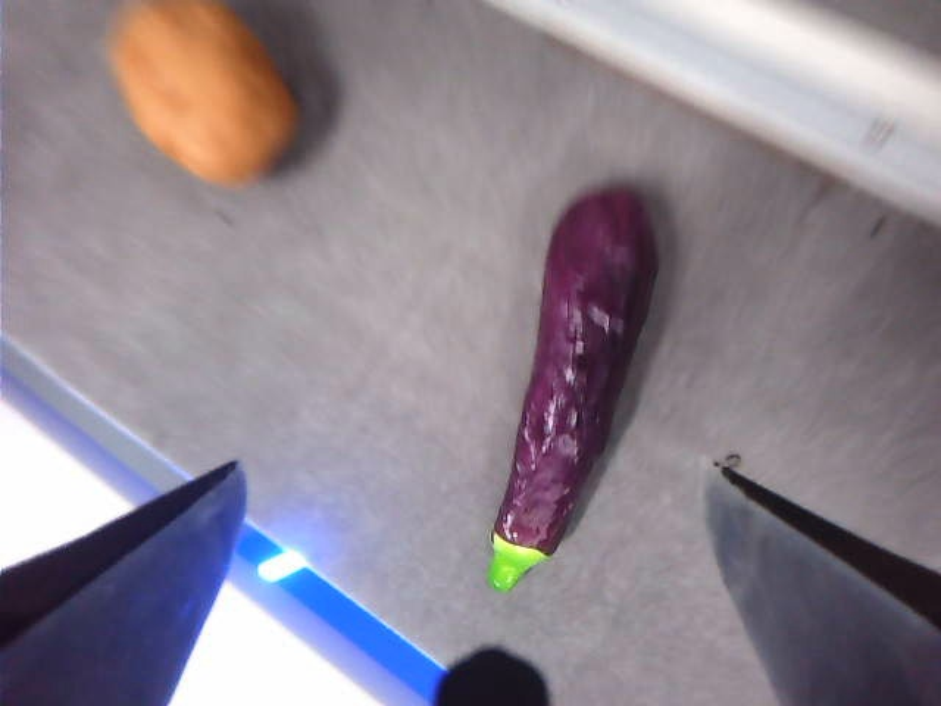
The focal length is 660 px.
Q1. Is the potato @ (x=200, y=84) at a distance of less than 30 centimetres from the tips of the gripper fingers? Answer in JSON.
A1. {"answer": true}

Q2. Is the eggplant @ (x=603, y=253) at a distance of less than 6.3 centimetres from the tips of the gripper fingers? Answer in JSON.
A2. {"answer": false}

